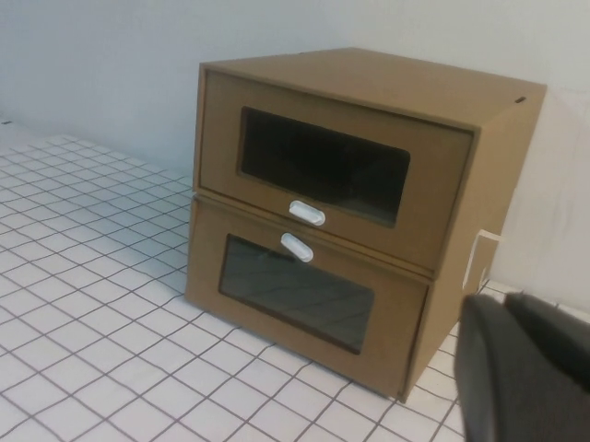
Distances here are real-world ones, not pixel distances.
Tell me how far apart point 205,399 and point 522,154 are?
1.539 feet

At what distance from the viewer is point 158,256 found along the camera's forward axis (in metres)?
0.75

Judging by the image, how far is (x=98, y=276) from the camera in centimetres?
68.9

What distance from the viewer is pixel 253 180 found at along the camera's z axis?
549 mm

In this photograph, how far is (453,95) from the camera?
0.54 m

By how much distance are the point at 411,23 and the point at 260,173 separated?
0.38 meters

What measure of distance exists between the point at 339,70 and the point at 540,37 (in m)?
0.29

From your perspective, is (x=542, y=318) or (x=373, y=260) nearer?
(x=542, y=318)

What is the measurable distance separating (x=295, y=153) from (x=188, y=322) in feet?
0.77

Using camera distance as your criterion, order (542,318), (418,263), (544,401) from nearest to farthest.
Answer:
1. (544,401)
2. (542,318)
3. (418,263)

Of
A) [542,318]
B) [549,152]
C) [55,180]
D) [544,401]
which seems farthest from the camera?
[55,180]

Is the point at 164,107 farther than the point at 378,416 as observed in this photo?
Yes

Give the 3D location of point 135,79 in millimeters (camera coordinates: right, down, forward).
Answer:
(-280, -273, 1034)

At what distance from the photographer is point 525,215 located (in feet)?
2.51

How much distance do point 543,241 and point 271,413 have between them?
1.532 feet

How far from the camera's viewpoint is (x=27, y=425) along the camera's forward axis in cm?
46.4

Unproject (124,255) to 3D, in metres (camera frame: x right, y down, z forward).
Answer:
(-0.217, 0.038, 0.745)

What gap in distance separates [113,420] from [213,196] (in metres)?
0.23

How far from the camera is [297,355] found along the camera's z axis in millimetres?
588

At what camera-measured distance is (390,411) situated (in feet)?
1.76

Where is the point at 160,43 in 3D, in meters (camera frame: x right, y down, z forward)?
(-0.222, -0.323, 0.982)

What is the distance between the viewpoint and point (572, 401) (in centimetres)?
7.9

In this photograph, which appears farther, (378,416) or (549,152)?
(549,152)
